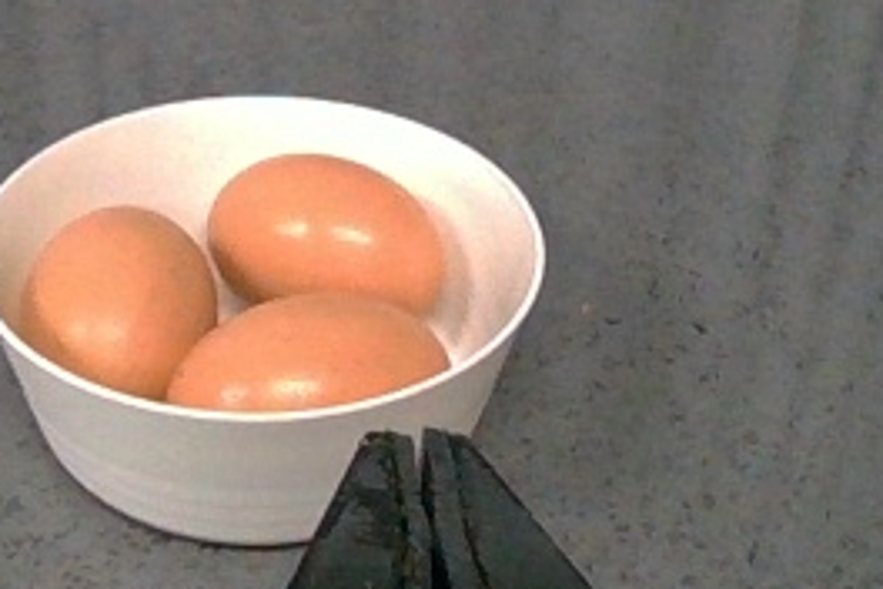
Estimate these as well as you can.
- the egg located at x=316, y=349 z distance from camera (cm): 25.2
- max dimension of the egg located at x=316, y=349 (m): 0.051
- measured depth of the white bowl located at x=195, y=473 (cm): 24.4
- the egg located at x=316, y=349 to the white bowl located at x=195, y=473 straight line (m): 0.032
